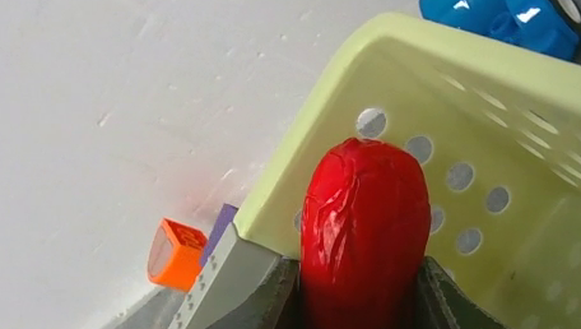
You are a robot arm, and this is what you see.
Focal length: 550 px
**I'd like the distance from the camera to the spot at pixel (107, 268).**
~51.2 cm

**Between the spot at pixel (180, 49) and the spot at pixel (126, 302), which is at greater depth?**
the spot at pixel (126, 302)

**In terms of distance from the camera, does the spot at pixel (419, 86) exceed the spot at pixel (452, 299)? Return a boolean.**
true

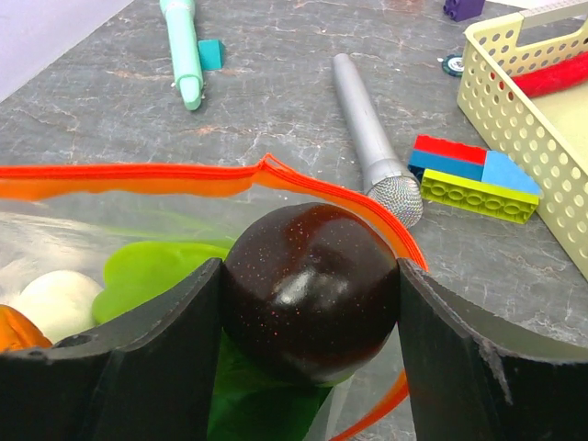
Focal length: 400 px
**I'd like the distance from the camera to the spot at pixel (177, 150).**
~43.2 cm

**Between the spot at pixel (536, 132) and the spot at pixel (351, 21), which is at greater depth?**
the spot at pixel (351, 21)

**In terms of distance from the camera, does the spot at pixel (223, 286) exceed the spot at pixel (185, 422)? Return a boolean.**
true

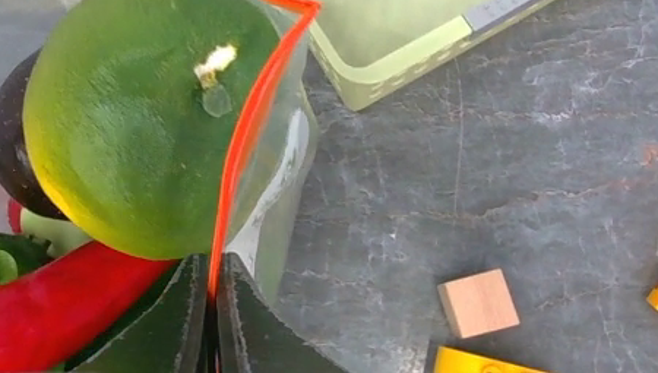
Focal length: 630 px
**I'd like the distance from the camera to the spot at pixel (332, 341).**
~37.1 cm

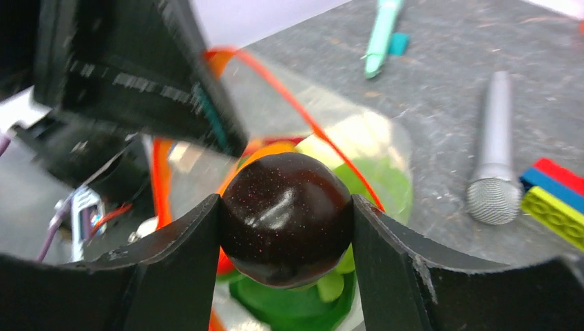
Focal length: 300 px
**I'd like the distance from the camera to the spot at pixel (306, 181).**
~12.7 cm

